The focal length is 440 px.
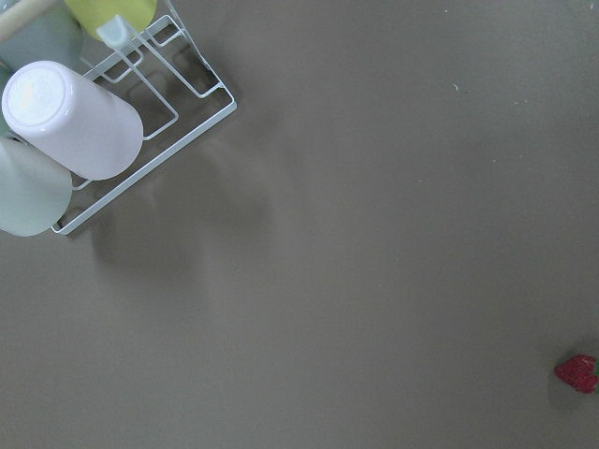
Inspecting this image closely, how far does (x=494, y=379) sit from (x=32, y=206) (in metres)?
0.414

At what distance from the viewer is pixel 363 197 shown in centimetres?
42.7

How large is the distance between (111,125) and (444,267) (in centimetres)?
31.2

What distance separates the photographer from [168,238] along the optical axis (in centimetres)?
43.7

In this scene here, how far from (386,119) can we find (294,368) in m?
0.259

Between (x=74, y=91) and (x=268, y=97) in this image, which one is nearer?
(x=74, y=91)

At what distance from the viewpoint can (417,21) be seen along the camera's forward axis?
0.454 metres

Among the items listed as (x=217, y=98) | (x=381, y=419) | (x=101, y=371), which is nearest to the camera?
(x=381, y=419)

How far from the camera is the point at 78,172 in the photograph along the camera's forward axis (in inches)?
13.91

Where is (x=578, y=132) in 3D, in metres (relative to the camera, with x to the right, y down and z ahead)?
(0.270, -0.092, 0.420)

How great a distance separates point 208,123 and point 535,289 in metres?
0.354

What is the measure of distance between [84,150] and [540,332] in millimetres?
413

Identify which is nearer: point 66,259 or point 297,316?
point 297,316

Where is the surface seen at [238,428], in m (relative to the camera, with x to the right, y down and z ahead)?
(-0.057, 0.186, 0.401)

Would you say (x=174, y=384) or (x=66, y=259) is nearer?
(x=174, y=384)

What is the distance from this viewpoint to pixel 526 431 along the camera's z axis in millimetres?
380

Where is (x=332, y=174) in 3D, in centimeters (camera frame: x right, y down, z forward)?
(3.3, -5.3, 43.4)

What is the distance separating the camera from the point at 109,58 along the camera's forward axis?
18.19 inches

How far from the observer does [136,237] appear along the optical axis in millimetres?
441

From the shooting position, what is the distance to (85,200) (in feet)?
1.476

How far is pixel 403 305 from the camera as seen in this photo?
40.7 cm

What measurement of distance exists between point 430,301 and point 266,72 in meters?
0.286

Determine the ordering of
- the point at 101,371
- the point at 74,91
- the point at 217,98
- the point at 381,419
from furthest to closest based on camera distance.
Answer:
1. the point at 217,98
2. the point at 101,371
3. the point at 381,419
4. the point at 74,91
